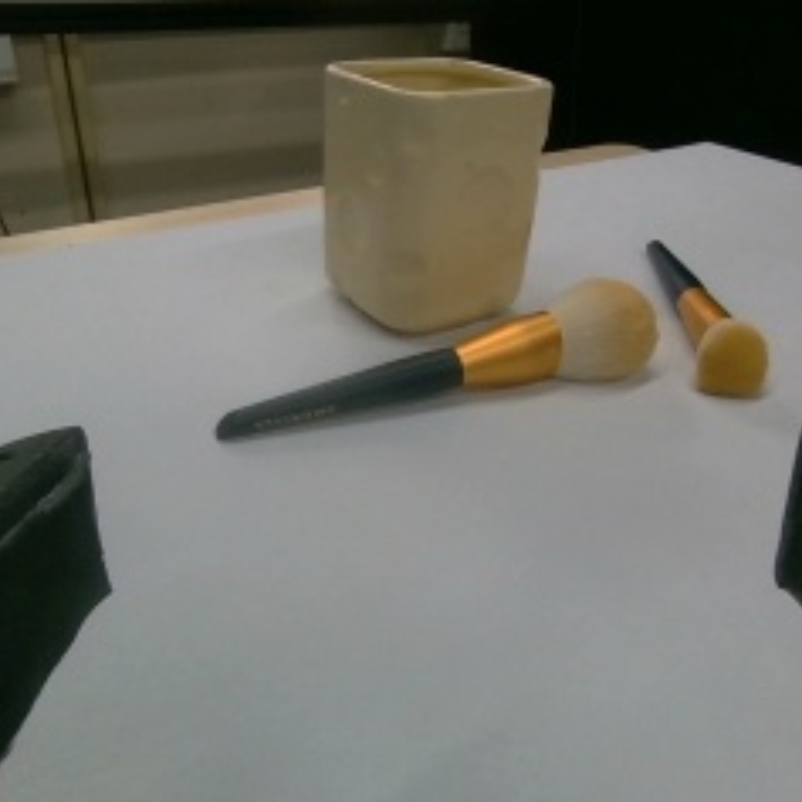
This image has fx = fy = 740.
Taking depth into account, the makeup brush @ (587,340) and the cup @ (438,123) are 11 cm apart.
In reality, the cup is 10 cm wide.
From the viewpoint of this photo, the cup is 29 cm away.
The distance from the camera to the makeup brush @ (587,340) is 30 cm.
